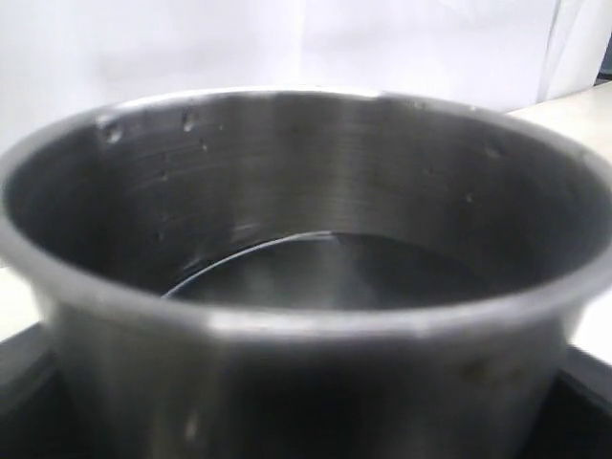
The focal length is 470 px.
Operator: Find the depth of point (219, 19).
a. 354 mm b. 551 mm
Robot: a. 354 mm
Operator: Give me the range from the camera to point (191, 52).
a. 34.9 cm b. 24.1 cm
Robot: a. 34.9 cm
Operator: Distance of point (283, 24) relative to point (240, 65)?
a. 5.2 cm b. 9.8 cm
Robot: a. 5.2 cm
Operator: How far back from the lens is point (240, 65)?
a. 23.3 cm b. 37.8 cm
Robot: b. 37.8 cm
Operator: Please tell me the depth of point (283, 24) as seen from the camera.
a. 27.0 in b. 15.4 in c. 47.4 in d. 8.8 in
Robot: b. 15.4 in
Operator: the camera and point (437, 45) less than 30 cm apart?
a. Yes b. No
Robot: b. No
